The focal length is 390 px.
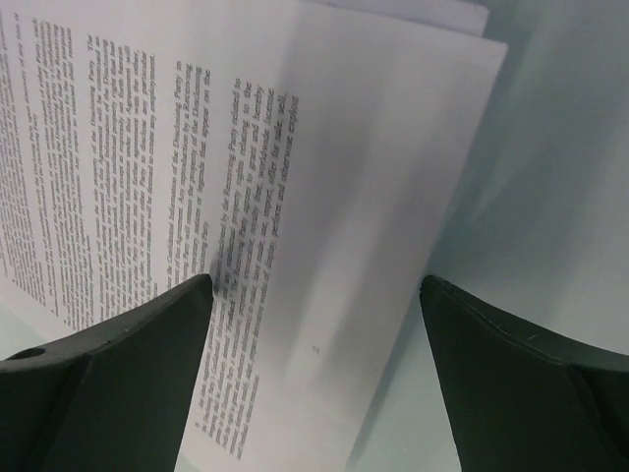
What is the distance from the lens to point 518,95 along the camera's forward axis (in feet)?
0.402

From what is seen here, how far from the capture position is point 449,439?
16.6 centimetres

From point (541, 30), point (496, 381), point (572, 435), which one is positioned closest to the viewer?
point (572, 435)

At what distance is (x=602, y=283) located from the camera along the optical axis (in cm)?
13.1

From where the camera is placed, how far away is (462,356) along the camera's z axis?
10.9 centimetres

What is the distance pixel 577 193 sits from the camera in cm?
12.6

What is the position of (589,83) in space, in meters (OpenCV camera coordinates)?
(0.077, -0.044, 0.116)

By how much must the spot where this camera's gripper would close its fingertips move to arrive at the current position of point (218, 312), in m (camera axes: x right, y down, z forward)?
(-0.051, 0.021, 0.034)

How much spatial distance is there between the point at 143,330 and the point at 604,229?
0.457ft

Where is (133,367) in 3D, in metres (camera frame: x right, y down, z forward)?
(-0.044, 0.031, 0.087)

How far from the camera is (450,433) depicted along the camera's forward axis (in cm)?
16.5

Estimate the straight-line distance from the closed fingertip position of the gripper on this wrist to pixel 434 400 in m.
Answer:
0.073

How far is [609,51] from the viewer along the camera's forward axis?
112 mm

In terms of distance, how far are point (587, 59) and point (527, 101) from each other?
18 millimetres

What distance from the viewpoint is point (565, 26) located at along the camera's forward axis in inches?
4.49

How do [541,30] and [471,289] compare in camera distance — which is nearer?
[541,30]

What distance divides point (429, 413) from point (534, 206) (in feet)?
0.323

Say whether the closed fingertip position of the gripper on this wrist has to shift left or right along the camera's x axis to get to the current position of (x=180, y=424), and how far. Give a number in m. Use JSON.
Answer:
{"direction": "left", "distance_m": 0.044}

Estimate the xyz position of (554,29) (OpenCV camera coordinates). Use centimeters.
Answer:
(6.6, -5.9, 11.5)

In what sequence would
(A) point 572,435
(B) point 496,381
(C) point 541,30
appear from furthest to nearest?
(C) point 541,30, (B) point 496,381, (A) point 572,435

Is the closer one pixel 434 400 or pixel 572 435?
pixel 572 435

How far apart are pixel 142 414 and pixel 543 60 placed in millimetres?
147

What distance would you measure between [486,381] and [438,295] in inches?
1.52

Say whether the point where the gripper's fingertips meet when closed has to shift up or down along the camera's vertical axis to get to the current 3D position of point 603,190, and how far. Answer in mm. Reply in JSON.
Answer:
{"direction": "up", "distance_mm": 30}

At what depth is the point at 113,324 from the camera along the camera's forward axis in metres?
0.094

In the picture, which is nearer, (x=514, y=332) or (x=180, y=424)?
(x=514, y=332)
